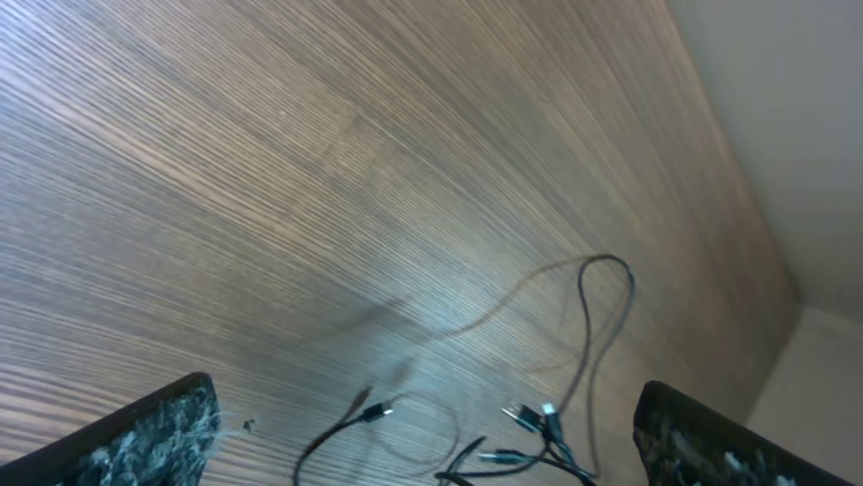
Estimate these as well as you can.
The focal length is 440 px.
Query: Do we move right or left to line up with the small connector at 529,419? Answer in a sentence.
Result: With the gripper as reference, the small connector at 529,419 sits to the right.
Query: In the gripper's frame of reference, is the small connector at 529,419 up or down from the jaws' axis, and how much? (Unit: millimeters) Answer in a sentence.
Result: For the arm to point straight at the small connector at 529,419, its up/down shift in the end effector's frame is 297 millimeters down.
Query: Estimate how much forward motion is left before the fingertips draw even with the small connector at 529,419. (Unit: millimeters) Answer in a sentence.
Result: In the gripper's forward direction, the gap from the tips to the small connector at 529,419 measures 262 millimeters.
